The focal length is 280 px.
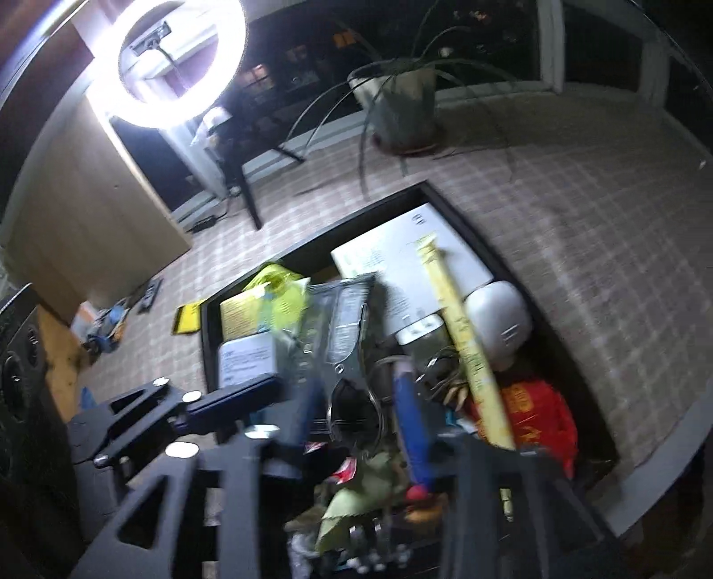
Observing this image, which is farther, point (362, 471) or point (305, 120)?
point (305, 120)

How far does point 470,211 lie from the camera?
0.310 meters

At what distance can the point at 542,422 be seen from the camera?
157mm

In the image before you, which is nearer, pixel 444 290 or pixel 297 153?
pixel 444 290

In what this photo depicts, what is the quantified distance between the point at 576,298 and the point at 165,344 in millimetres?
568

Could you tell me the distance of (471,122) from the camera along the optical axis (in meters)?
0.400

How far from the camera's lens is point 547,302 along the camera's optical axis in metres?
0.233

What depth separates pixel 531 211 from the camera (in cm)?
28.4

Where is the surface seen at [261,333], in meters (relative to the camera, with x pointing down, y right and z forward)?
(0.025, -0.087, 0.238)

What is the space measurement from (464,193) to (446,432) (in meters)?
0.332

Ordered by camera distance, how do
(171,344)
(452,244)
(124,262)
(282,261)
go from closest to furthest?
(452,244) → (282,261) → (171,344) → (124,262)

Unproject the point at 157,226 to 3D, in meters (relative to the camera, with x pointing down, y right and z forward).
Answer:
(-0.152, -0.378, 0.400)

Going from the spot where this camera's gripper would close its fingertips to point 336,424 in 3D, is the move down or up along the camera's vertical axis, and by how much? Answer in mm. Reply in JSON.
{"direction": "down", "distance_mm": 43}

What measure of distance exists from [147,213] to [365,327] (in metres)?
0.466

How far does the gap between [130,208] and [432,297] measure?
532mm

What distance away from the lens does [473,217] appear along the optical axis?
30.4 centimetres

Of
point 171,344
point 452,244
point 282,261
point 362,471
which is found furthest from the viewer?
point 171,344

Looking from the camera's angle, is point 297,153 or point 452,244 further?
point 297,153

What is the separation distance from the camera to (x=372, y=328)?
0.750 feet

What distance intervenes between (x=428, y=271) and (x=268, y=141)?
0.464 meters

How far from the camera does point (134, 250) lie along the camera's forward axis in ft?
1.358

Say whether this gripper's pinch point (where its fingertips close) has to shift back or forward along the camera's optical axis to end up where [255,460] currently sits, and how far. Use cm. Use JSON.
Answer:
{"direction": "back", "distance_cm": 6.6}

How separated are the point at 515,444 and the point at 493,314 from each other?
0.100 metres

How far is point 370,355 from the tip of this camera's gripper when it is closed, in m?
0.078

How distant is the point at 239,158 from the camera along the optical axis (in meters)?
0.357

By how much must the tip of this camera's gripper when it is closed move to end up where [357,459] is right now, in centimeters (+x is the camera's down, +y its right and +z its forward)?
(6.7, -0.1, 3.5)

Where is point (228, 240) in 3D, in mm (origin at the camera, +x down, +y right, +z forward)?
(-113, -220, 424)
